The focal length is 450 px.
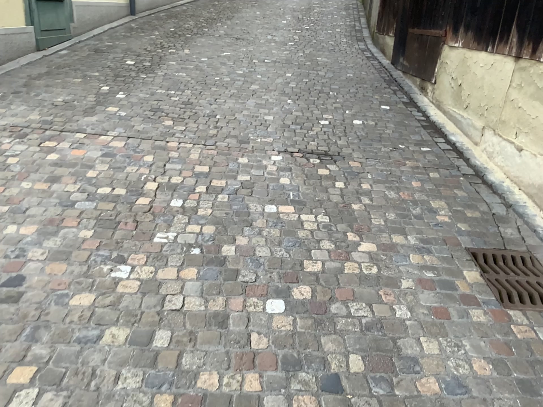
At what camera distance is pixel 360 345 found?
190cm

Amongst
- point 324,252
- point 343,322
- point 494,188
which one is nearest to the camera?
point 343,322

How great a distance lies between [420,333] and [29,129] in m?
3.41

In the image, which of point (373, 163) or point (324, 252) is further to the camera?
point (373, 163)

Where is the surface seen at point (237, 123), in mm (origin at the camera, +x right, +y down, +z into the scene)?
(-268, -737, 4102)

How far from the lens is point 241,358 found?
1809 mm

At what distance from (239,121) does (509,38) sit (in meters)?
2.32

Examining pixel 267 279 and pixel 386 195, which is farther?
pixel 386 195

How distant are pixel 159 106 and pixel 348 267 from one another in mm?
2827

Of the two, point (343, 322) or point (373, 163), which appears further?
point (373, 163)

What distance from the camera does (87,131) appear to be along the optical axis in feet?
12.1

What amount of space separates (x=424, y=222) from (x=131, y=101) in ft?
10.1

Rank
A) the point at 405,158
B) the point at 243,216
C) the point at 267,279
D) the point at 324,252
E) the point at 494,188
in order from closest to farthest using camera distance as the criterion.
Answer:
the point at 267,279
the point at 324,252
the point at 243,216
the point at 494,188
the point at 405,158

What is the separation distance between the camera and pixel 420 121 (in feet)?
15.4

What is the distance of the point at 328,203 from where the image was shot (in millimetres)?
2961

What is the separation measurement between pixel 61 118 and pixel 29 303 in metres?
2.43

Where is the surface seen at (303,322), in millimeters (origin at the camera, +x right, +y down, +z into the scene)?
(161, 525, 1995)

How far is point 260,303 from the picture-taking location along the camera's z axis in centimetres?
209

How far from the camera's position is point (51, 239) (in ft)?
7.89

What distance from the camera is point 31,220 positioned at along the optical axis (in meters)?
2.57

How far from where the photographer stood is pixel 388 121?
4594 millimetres

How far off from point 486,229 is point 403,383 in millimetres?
1507

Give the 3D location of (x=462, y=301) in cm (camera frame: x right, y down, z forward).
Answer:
(95, 47, 219)
